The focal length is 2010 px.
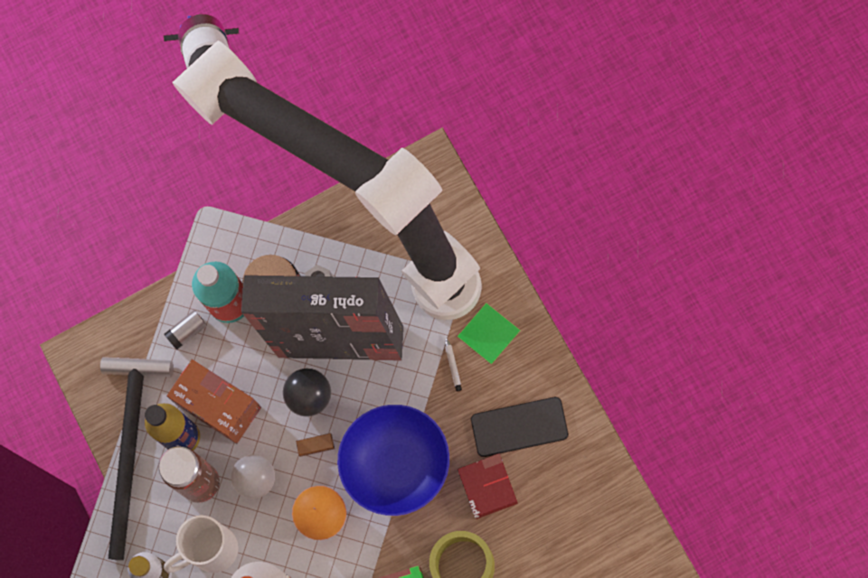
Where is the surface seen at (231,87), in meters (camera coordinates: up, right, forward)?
(0.283, -0.285, 2.826)

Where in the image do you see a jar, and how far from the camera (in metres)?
[189,474], 2.950 metres

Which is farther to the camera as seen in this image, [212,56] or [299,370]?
[299,370]

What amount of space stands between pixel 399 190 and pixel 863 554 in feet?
5.02

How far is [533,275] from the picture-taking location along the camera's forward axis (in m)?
4.02

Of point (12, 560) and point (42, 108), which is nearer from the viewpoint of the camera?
point (12, 560)

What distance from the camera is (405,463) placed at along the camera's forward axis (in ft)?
10.07

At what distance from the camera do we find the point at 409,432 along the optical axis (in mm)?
3073

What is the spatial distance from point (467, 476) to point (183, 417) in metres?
0.43

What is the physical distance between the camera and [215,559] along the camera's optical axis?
2.97 metres

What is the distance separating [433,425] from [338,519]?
0.657 ft

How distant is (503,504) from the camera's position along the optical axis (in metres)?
3.02

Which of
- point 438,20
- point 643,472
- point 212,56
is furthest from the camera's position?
point 438,20

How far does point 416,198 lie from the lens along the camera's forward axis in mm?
2722

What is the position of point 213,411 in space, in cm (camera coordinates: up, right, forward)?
(-18.6, -33.4, 305.5)

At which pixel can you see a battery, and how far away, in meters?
[185,330], 3.133 meters

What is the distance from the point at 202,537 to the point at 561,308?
1.15 meters

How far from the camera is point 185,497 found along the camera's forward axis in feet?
9.99

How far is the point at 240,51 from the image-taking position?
421.2cm
